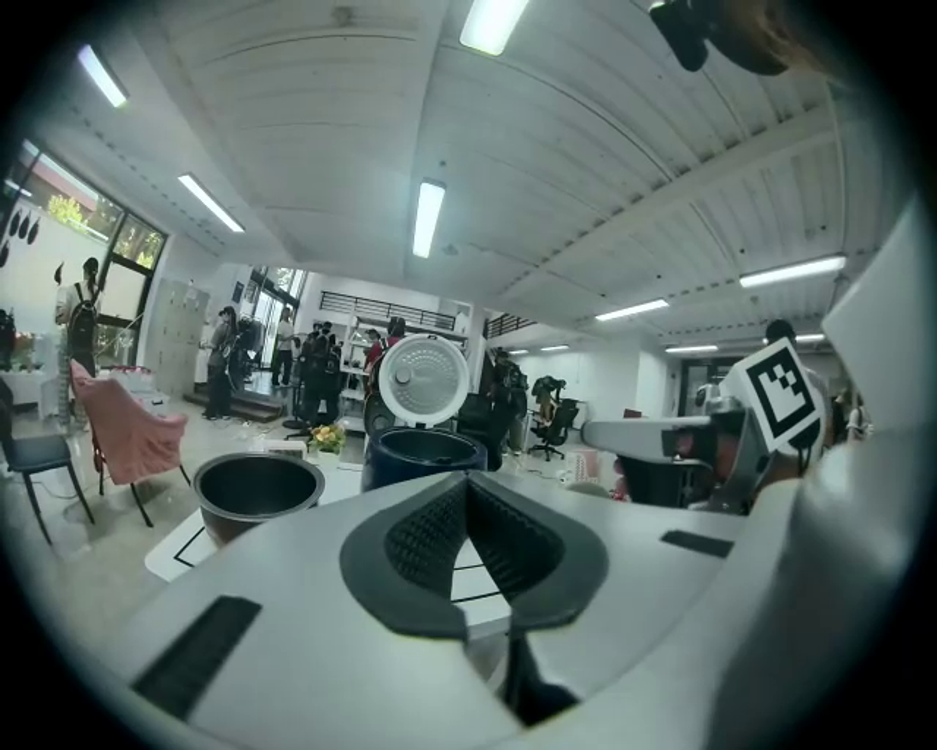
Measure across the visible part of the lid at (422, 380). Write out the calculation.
Actual span ~ 26.6 cm
Endpoints: (379, 380), (467, 380)
Span in pixels = 467 - 379 = 88 px
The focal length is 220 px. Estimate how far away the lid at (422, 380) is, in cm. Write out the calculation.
Distance from the camera = focal length * actual span / span in pixels = 220 * 26.6 / 88 = 66.5 cm
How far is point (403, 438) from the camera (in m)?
0.563
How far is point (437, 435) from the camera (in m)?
0.595
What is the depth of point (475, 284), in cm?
397.2
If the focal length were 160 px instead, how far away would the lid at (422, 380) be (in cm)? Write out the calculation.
Distance from the camera = focal length * actual span / span in pixels = 160 * 26.6 / 88 = 48.4 cm
